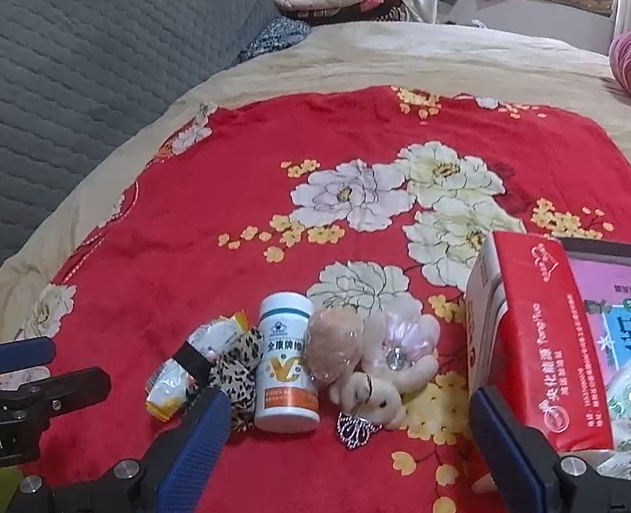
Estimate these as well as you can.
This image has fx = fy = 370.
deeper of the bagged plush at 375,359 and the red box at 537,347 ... The bagged plush
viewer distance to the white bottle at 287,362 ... 26 cm
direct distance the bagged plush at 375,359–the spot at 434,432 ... 7 cm
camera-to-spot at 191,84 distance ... 106 cm
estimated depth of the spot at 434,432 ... 24 cm
